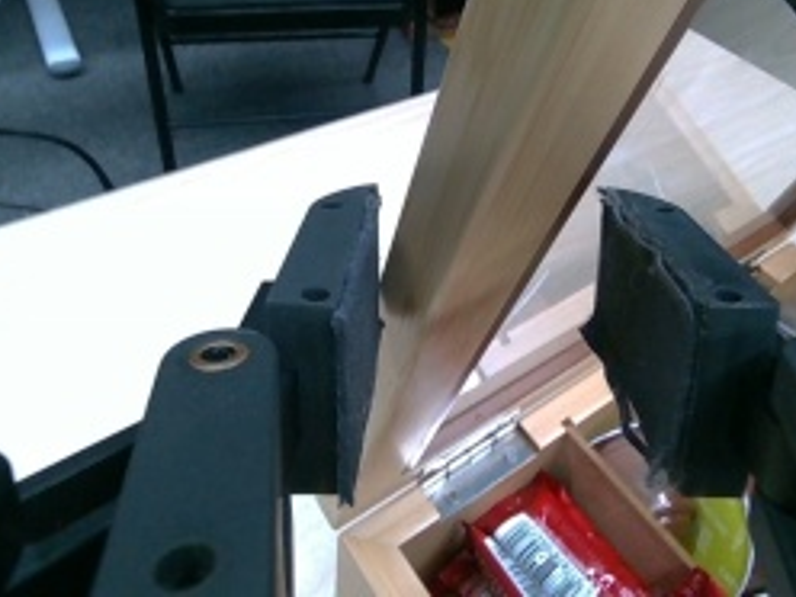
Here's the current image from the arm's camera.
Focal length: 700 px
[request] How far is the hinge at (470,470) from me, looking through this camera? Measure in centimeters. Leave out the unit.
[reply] 21.1
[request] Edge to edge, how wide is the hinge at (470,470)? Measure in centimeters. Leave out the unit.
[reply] 1.6
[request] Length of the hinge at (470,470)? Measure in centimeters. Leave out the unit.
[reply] 3.6
